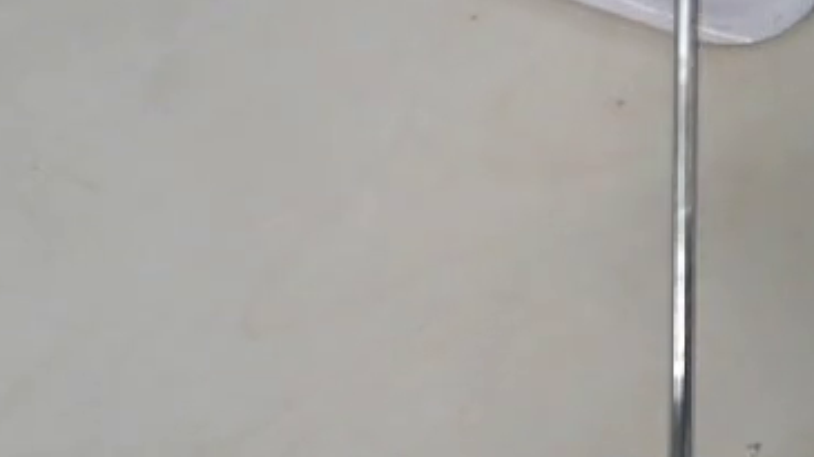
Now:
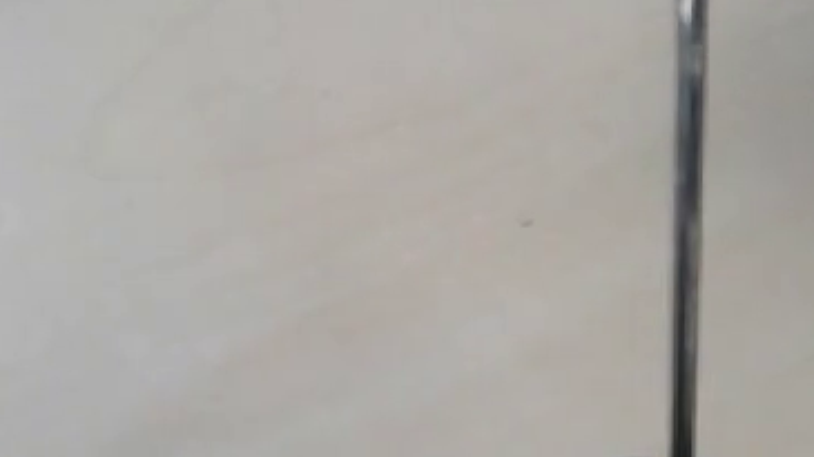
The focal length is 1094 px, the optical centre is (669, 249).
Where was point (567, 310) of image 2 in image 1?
out of view
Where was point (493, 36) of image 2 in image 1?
[264, 378]
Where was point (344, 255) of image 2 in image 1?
out of view
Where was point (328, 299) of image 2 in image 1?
out of view
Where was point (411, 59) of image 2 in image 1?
[193, 408]
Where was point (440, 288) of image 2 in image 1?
out of view
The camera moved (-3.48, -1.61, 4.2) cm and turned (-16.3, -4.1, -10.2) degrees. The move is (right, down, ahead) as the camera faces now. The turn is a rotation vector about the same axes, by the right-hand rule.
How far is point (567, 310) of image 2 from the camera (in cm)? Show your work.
Same point in image 1: out of view, so can't triangulate
Estimated depth ~ 20.4 cm
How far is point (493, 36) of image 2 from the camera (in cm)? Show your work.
Same point in image 1: (264, 378)
Lens distortion: small
Without the rotation = (264, 378) rotated by (16.3, 4.1, 10.2) degrees = (357, 0)
Shift in x = 357 - 493 = -136 px
Pixels from centre = 357 - 669 = -312 px
Depth = (focal length * move right - pixels from centre * move ahead) / shift = (1094 * (-3.48) - (-312) * 4.2) / (-136) = (-3807.12 - (-1310.4)) / (-136) = -2496.72 / (-136) = 18.4 cm
